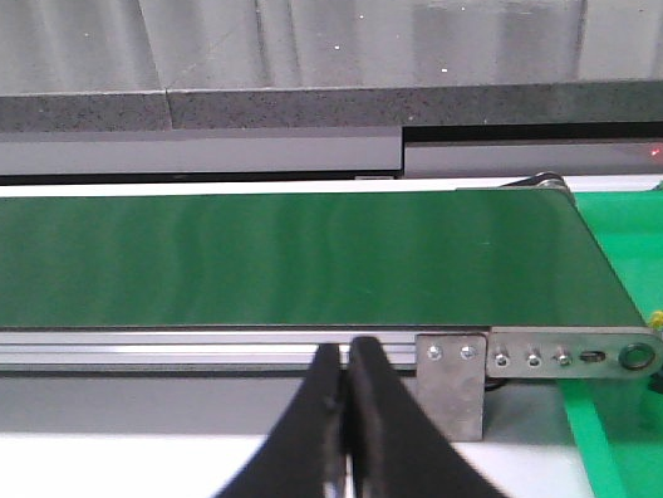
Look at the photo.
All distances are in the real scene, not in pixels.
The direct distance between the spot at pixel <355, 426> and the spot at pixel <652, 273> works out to 0.423 m.
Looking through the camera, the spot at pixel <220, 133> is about 0.600 m away.
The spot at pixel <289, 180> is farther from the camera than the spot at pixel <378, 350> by 0.519 m.
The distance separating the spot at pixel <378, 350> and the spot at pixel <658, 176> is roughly 0.570 m.
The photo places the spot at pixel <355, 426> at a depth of 0.089 m.
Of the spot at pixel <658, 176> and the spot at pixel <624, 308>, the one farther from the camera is the spot at pixel <658, 176>.
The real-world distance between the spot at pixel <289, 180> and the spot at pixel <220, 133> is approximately 0.082 m.
